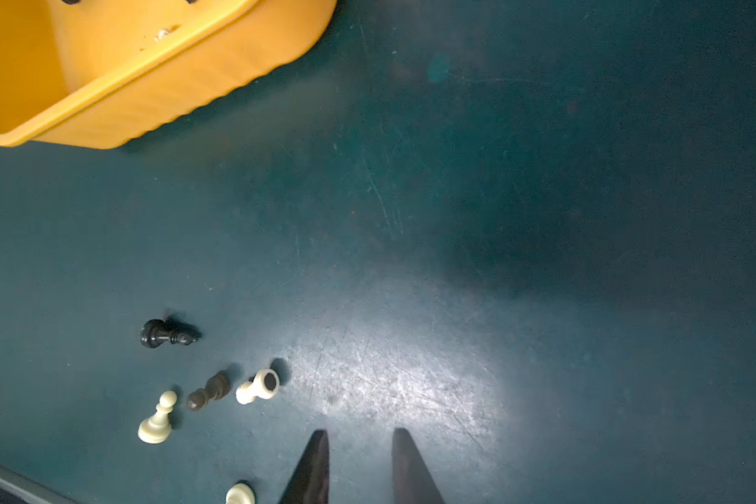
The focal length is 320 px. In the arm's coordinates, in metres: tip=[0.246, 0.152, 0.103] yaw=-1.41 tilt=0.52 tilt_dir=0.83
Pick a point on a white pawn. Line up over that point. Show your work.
White pawn: pixel (154, 430)
Where the gripper would land: (407, 352)
Error right in the image ≈ -0.185 m
Error up in the image ≈ -0.071 m
Image right, in the arm's axes = (cos(yaw), sin(yaw)) = (cos(-1.41), sin(-1.41)) = (0.160, -0.987)
Image up, in the arm's axes = (-sin(yaw), cos(yaw)) = (0.987, 0.160)
Move = error right * image right + error up * image up = -0.185 * (0.160, -0.987) + (-0.071) * (0.987, 0.160) = (-0.100, 0.171) m
Goal = tip + move = (0.246, 0.152) + (-0.100, 0.171) = (0.146, 0.323) m
Distance to move = sqrt((-0.100)^2 + 0.171^2) = 0.198 m
Lined up to begin with (within 0.02 m)? 0.198 >= 0.02, so no
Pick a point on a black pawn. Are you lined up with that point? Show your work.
Black pawn: pixel (217, 388)
Where the gripper would land: (407, 352)
Error right in the image ≈ -0.130 m
Error up in the image ≈ -0.036 m
Image right, in the arm's axes = (cos(yaw), sin(yaw)) = (cos(-1.41), sin(-1.41)) = (0.160, -0.987)
Image up, in the arm's axes = (-sin(yaw), cos(yaw)) = (0.987, 0.160)
Move = error right * image right + error up * image up = -0.130 * (0.160, -0.987) + (-0.036) * (0.987, 0.160) = (-0.056, 0.123) m
Goal = tip + move = (0.246, 0.152) + (-0.056, 0.123) = (0.190, 0.275) m
Distance to move = sqrt((-0.056)^2 + 0.123^2) = 0.135 m
Lined up (within 0.02 m)? 0.135 >= 0.02, so no
